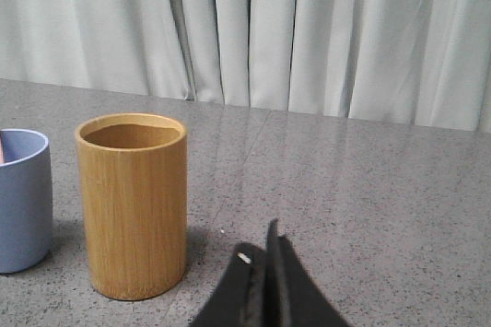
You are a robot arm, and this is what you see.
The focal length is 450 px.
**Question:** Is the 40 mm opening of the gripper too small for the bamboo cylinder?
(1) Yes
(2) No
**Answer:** 1

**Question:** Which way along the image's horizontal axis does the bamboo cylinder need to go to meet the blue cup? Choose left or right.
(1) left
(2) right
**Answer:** 1

